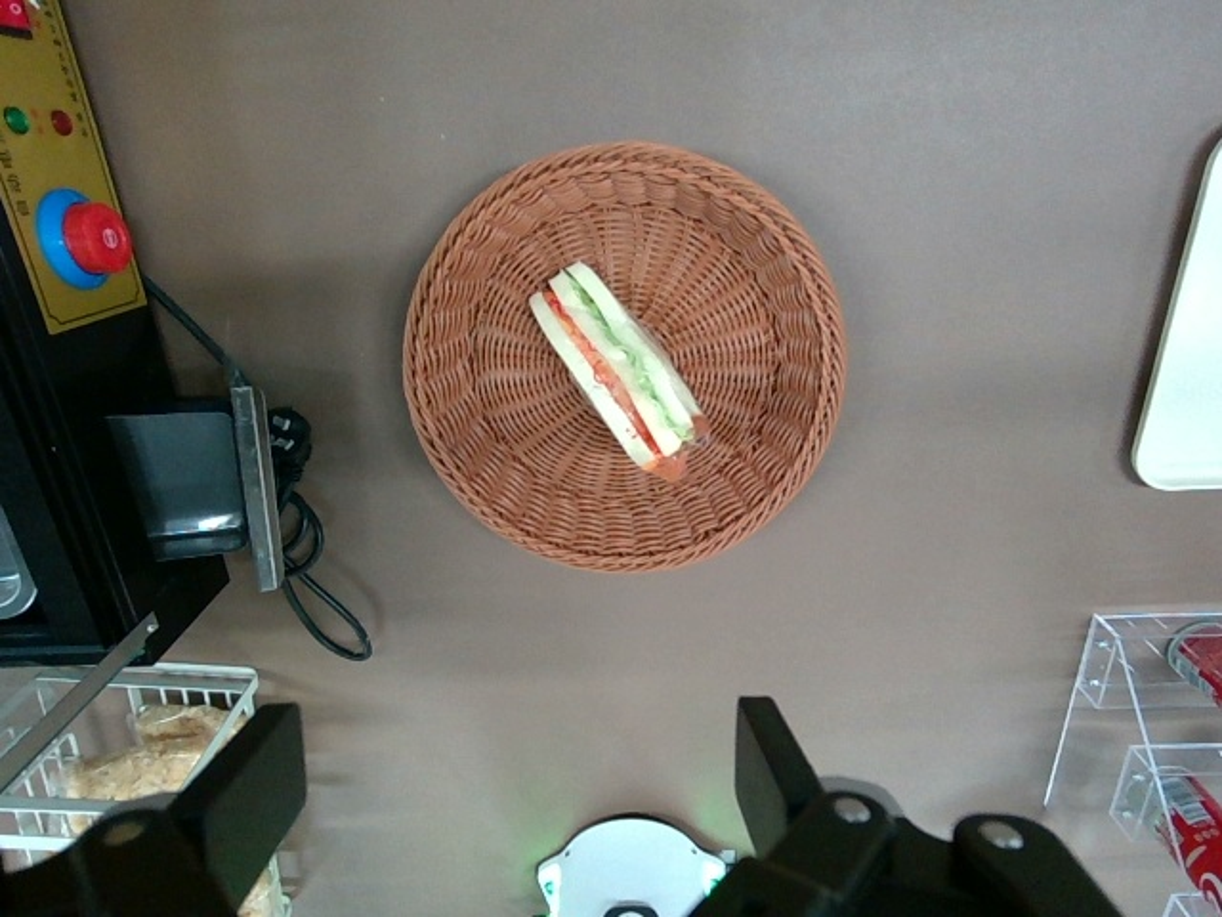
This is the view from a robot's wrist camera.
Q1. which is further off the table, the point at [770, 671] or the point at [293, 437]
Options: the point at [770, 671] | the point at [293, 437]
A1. the point at [293, 437]

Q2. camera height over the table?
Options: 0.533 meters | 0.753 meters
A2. 0.533 meters

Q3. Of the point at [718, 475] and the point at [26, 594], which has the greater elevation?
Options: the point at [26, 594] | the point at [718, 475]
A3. the point at [26, 594]

